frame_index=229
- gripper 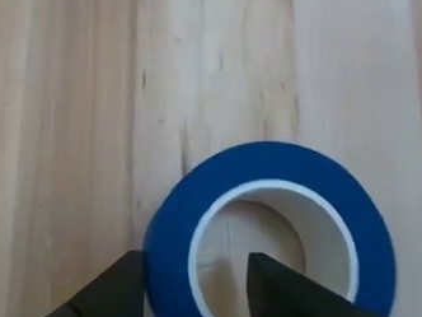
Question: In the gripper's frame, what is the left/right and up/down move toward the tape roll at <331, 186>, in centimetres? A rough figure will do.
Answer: 3 to the right, 2 up

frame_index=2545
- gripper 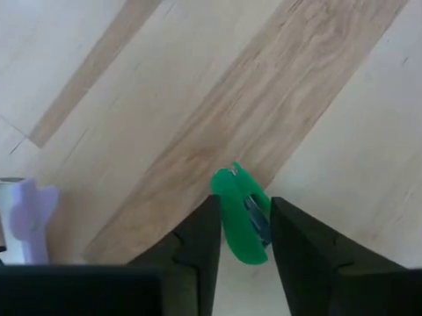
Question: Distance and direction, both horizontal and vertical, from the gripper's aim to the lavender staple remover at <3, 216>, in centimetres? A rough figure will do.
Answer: 9 to the left, 0 down

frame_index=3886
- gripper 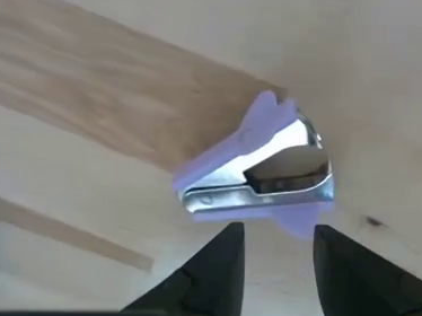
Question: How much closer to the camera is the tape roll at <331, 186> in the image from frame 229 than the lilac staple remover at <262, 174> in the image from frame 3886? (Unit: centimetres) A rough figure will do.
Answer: 3

